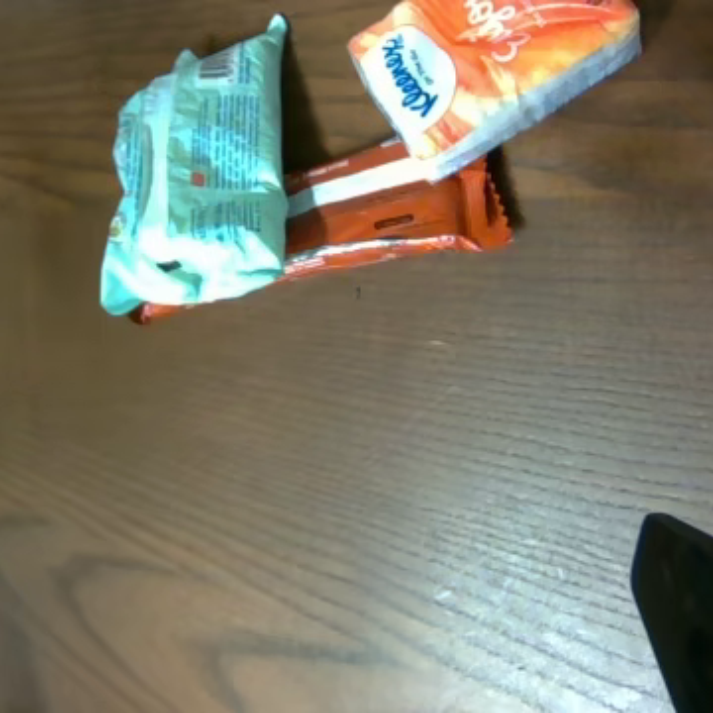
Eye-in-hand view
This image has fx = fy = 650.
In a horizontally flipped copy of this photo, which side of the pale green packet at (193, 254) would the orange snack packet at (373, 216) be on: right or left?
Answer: left
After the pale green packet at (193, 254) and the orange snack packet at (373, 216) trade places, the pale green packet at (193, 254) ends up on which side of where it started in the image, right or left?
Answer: right
